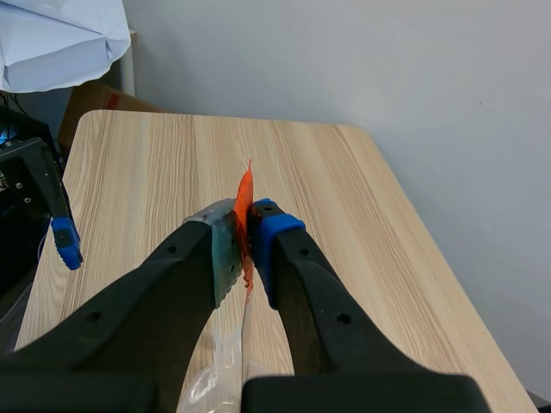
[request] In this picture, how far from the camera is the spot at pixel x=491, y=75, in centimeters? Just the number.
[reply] 62.0
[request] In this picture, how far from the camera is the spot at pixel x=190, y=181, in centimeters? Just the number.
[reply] 56.0
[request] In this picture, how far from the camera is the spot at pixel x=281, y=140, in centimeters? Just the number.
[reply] 69.0
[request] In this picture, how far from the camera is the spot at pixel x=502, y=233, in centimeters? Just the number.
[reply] 80.0
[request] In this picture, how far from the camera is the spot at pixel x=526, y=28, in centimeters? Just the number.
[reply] 56.3
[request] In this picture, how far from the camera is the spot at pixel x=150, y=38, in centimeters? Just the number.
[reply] 86.2
